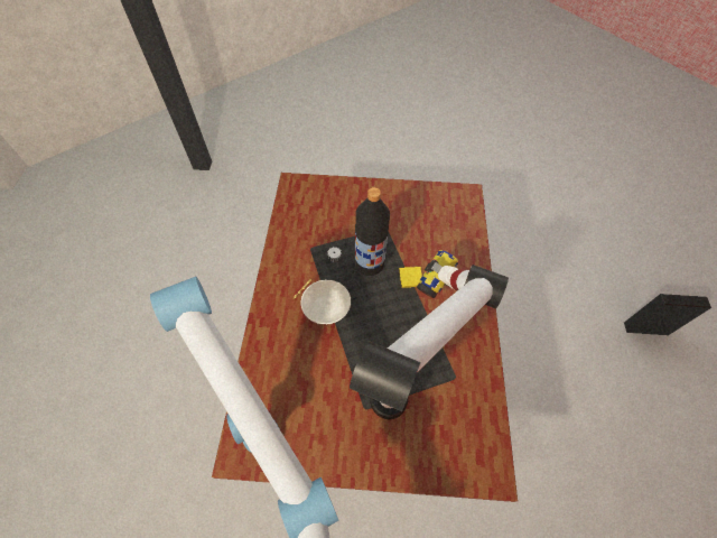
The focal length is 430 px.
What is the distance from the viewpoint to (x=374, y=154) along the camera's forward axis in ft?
8.837

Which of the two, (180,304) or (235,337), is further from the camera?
(235,337)

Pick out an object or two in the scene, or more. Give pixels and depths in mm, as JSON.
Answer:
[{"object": "bowl", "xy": [325, 302], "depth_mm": 1204}, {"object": "tile", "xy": [410, 276], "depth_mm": 1247}, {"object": "jar", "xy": [431, 279], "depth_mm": 1078}, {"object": "bottle", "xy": [371, 233], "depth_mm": 1082}]

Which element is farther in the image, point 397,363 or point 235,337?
point 235,337

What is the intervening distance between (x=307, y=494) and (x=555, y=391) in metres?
1.624

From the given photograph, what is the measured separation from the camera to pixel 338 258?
1.278m

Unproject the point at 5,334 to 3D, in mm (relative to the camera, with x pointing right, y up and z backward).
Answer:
(-1671, -310, -2019)

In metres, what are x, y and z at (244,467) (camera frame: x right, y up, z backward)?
(-0.261, -0.457, -0.981)

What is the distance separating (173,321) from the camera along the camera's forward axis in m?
0.637

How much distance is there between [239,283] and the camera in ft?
7.165

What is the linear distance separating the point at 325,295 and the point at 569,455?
1314 mm

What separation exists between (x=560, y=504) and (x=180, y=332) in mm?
1693

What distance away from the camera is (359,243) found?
114.6 cm

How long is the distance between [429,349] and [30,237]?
8.363ft

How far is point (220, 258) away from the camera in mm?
2262

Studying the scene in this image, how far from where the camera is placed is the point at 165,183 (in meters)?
2.541

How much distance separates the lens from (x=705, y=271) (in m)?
2.256
